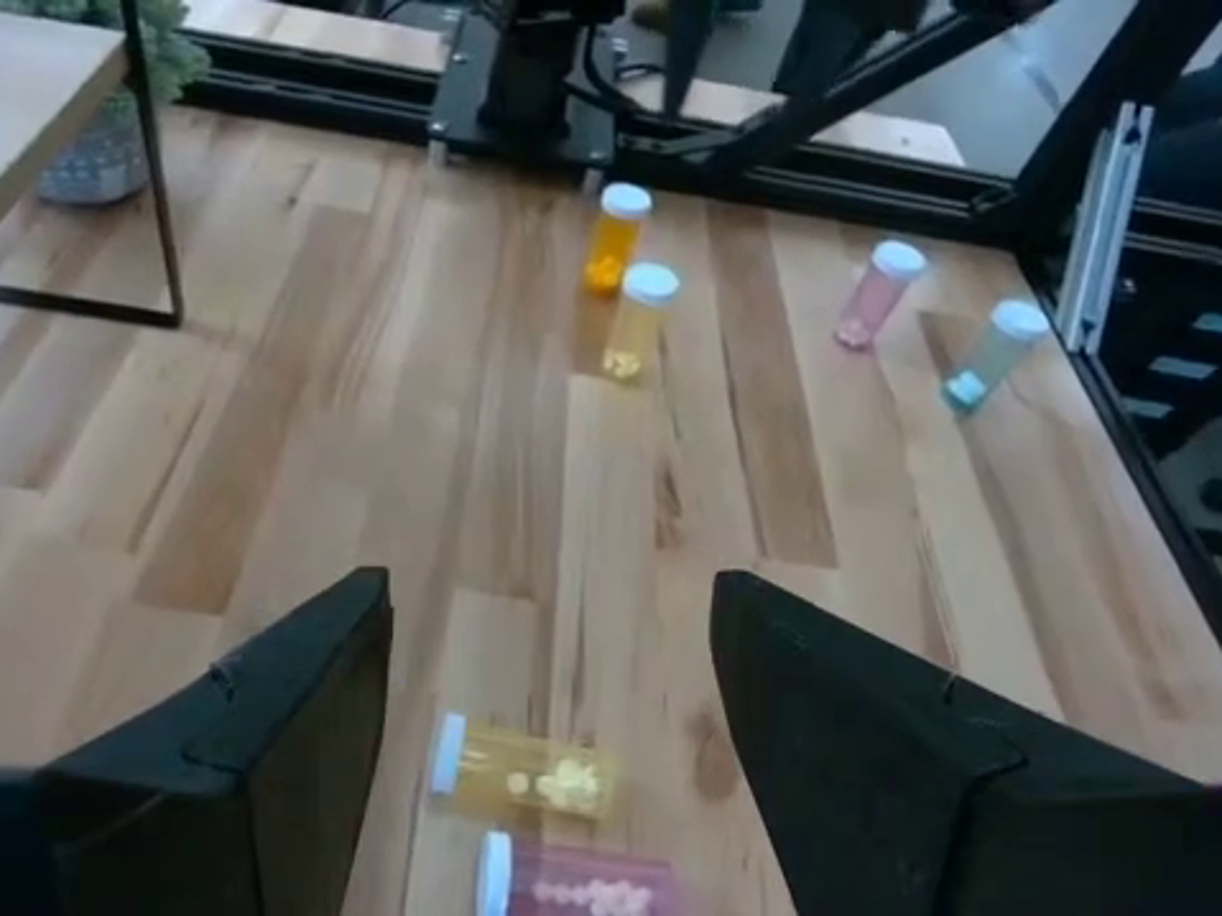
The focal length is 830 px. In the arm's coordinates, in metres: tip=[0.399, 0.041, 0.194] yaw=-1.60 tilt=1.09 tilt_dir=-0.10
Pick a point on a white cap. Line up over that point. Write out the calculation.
White cap: pixel (649, 279)
Going straight down, the gripper lands: below the image
Gap right in the image ≈ 0.085 m
Gap up in the image ≈ 0.283 m
Image right, in the arm's axes = (cos(yaw), sin(yaw)) = (cos(-1.60), sin(-1.60)) = (-0.029, -1.000)
Image up, in the arm's axes = (-sin(yaw), cos(yaw)) = (1.000, -0.029)
Move = gap right * image right + gap up * image up = 0.085 * (-0.029, -1.000) + 0.283 * (1.000, -0.029) = (0.281, -0.093) m
New position = tip + move = (0.399, 0.041) + (0.281, -0.093) = (0.680, -0.052) m
Length of the move = sqrt(0.281^2 + (-0.093)^2) = 0.296 m
Lined up before the move (within 0.02 m)? 0.296 >= 0.02, so no
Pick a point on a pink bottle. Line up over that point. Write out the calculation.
Pink bottle: pixel (899, 264)
Going straight down, the gripper lands: below the image
Gap right in the image ≈ 0.235 m
Gap up in the image ≈ 0.328 m
Image right, in the arm's axes = (cos(yaw), sin(yaw)) = (cos(-1.60), sin(-1.60)) = (-0.029, -1.000)
Image up, in the arm's axes = (-sin(yaw), cos(yaw)) = (1.000, -0.029)
Move = gap right * image right + gap up * image up = 0.235 * (-0.029, -1.000) + 0.328 * (1.000, -0.029) = (0.321, -0.245) m
New position = tip + move = (0.399, 0.041) + (0.321, -0.245) = (0.720, -0.204) m
Length of the move = sqrt(0.321^2 + (-0.245)^2) = 0.404 m
Lined up before the move (within 0.02 m)? 0.404 >= 0.02, so no
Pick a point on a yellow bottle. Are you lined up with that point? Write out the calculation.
Yellow bottle: pixel (626, 200)
Going straight down, the gripper lands: below the image
Gap right in the image ≈ 0.081 m
Gap up in the image ≈ 0.351 m
Image right, in the arm's axes = (cos(yaw), sin(yaw)) = (cos(-1.60), sin(-1.60)) = (-0.029, -1.000)
Image up, in the arm's axes = (-sin(yaw), cos(yaw)) = (1.000, -0.029)
Move = gap right * image right + gap up * image up = 0.081 * (-0.029, -1.000) + 0.351 * (1.000, -0.029) = (0.349, -0.091) m
New position = tip + move = (0.399, 0.041) + (0.349, -0.091) = (0.748, -0.050) m
Length of the move = sqrt(0.349^2 + (-0.091)^2) = 0.361 m
Lined up (within 0.02 m)? 0.361 >= 0.02, so no
